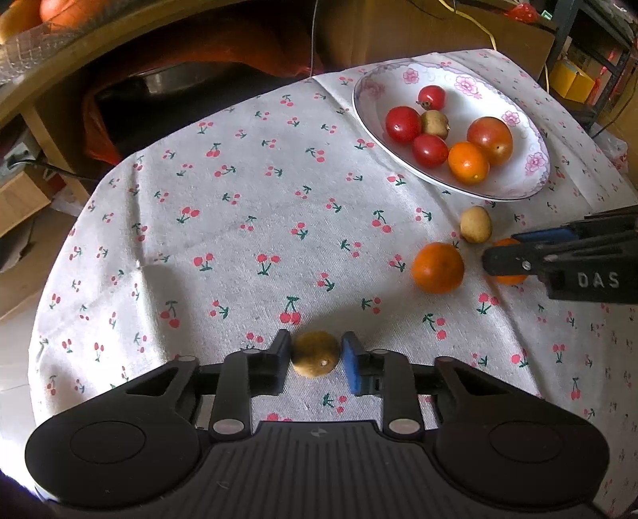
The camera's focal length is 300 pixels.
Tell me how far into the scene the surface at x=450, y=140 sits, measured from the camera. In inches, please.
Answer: around 8.8 in
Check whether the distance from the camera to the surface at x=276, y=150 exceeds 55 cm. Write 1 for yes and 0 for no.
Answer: 0
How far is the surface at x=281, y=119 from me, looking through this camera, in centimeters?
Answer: around 24.1 cm
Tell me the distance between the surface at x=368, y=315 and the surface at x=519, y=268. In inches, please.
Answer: around 3.6 in
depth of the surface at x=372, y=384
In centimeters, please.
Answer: around 10.5 cm
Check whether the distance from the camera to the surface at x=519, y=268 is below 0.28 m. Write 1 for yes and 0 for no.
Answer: 1
